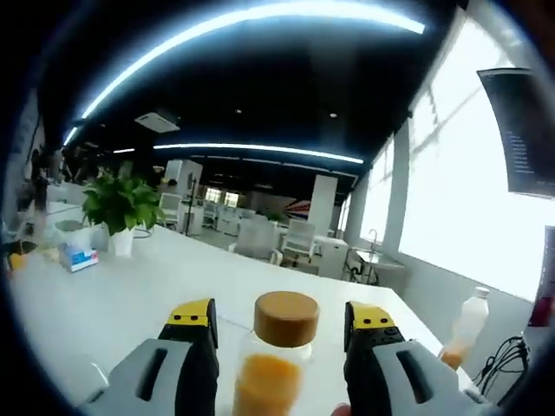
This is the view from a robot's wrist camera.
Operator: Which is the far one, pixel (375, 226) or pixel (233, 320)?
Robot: Pixel (375, 226).
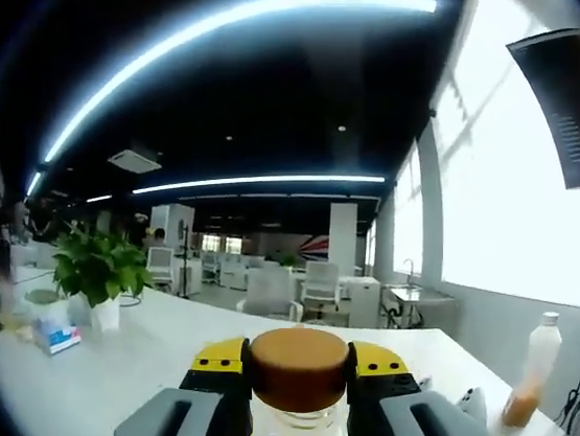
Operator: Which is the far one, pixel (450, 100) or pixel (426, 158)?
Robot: Pixel (426, 158).
